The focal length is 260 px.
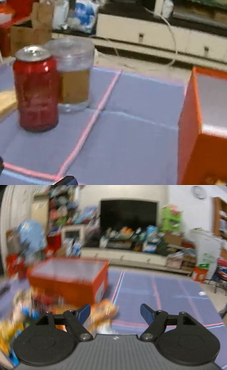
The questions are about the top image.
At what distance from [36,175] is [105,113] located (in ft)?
0.554

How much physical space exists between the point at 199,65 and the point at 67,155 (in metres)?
1.379

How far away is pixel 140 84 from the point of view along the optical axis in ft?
1.770

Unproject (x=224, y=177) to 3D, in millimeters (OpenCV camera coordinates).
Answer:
(122, 93, 263)

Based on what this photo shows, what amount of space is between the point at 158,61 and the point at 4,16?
3.406 ft

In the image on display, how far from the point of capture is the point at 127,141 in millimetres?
384

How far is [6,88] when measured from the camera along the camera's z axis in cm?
48.6

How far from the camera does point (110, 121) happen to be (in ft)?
1.383

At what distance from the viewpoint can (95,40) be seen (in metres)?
1.639

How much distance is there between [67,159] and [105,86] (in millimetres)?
215

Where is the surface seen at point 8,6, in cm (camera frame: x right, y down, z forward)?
(-73.7, -59.8, 166.5)

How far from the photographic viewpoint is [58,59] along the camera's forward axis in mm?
388

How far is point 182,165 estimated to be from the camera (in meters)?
0.309

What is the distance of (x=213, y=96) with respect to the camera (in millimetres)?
397

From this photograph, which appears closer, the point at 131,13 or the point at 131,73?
the point at 131,73

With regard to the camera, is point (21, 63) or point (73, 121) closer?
point (21, 63)

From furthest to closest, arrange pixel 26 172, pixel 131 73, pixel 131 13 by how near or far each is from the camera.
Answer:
pixel 131 13 > pixel 131 73 > pixel 26 172

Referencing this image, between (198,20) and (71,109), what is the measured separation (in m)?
1.336

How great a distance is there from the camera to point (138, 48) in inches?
62.78

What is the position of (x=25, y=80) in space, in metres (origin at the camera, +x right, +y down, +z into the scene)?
(-0.119, -0.018, 0.342)

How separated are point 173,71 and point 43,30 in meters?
0.827

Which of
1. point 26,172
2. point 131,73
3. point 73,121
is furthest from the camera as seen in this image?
point 131,73

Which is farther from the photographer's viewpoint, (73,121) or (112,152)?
(73,121)
